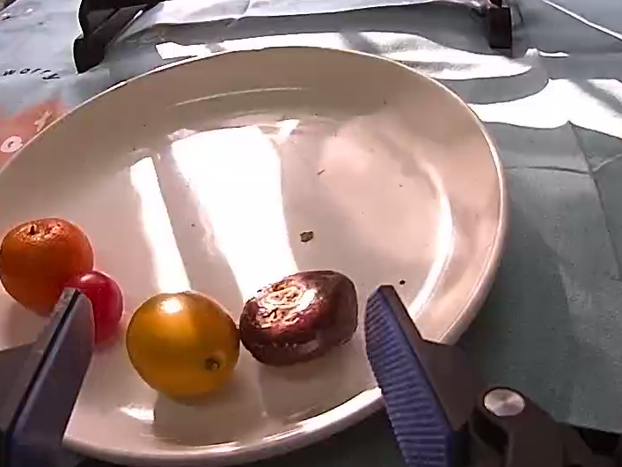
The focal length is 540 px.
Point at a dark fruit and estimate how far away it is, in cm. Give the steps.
Location: (296, 318)
Edges: (245, 347), (355, 288)
Apparent size = √((355 − 245)² + (347 − 288)²) = 125 px
Physical size ≈ 4.2 cm
Distance = focal length × physical size ÷ apparent size = 540 × 4.2 ÷ 125 = 18.1 cm
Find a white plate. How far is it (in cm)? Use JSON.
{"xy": [198, 175], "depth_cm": 29.2}
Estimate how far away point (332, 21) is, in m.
0.409
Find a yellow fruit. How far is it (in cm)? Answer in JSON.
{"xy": [184, 342], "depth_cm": 16.6}
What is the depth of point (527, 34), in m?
0.339
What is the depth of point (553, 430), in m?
0.064
